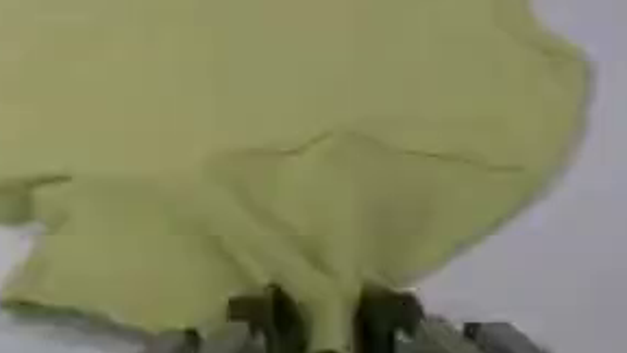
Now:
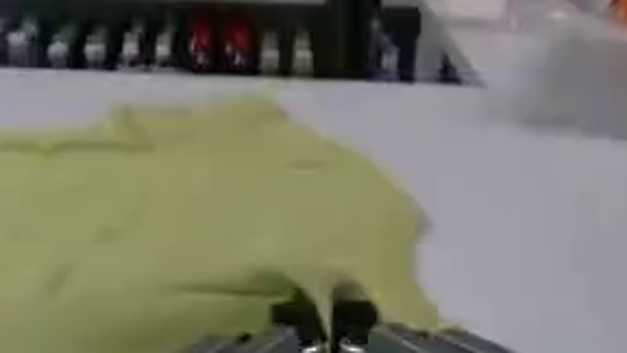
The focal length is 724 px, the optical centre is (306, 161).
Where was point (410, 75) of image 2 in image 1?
out of view
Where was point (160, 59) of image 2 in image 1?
out of view
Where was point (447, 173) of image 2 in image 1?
out of view
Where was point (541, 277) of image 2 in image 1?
out of view
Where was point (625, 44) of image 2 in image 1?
out of view
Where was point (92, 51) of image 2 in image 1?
out of view
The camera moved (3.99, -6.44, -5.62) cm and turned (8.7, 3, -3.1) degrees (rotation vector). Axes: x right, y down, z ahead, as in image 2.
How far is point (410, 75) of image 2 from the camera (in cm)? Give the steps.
Same point in image 1: out of view, so can't triangulate
Depth ≈ 152.1 cm
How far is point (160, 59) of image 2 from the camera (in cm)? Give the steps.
Same point in image 1: out of view, so can't triangulate
Depth ≈ 148.1 cm
